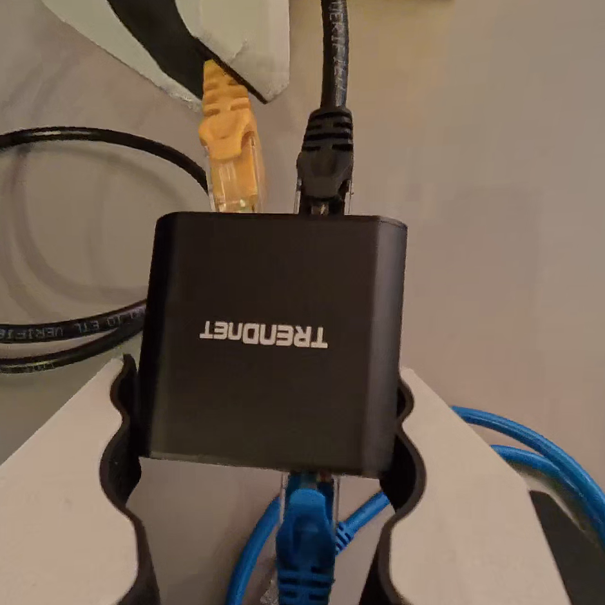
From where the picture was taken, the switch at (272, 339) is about 0.10 meters away.
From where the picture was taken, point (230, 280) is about 0.10 meters away.
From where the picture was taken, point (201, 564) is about 0.17 meters away.
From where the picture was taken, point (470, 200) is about 0.31 meters away.
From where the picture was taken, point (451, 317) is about 0.26 meters away.
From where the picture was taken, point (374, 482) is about 0.20 meters away.
